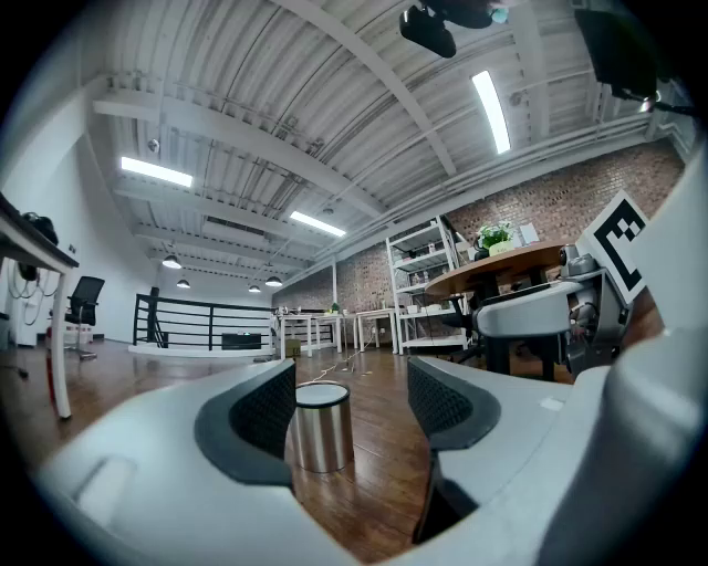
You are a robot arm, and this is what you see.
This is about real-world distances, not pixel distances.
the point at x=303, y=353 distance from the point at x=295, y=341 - 34cm
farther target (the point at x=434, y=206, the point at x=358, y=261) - the point at x=358, y=261
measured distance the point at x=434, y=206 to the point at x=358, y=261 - 220cm
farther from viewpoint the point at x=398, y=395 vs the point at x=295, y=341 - the point at x=295, y=341
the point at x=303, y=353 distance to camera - 319cm
